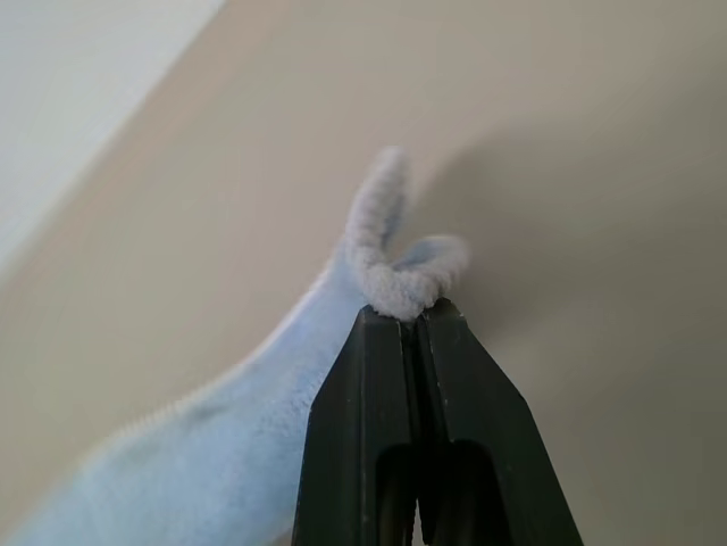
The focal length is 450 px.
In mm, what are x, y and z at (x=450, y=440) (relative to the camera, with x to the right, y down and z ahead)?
(12, 22, 58)

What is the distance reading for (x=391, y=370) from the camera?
0.07 metres

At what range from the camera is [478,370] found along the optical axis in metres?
0.07

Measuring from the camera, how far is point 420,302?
8.1cm

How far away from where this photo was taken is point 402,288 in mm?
82

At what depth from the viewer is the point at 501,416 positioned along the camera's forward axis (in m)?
0.06

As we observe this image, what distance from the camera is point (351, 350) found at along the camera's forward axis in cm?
7.1

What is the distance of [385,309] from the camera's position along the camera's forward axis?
0.261ft

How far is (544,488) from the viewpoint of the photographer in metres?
0.06

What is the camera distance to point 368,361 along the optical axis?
2.67 inches
